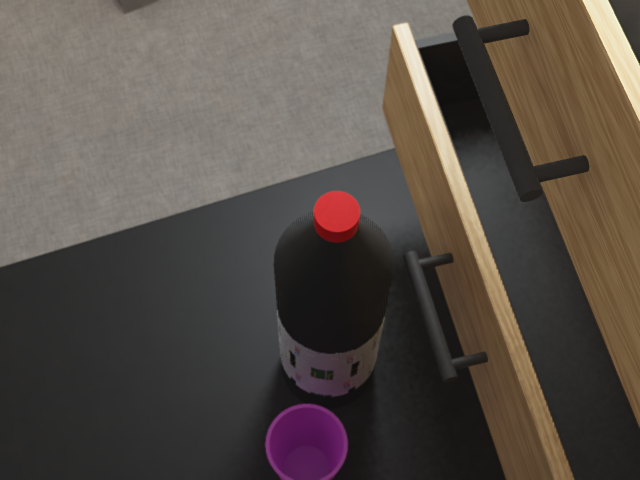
**Seen from the camera, which is farther off, the cup at [306, 443] or the bottle at [331, 300]?**
the cup

**From the camera, how far is pixel [303, 426]? I need it in millimetres.**
roughly 826 mm

**What's the depth of pixel [160, 271] in this frame? I need it in millimetres.**
roughly 944 mm

**depth from camera for pixel [524, 137]
I need it in millimetres.**
roughly 512 mm

**Less than 400 mm between the lens and pixel [376, 337]?**
no

**Does pixel [134, 12] sit beyond the 4000 mm mark from the camera?**
no

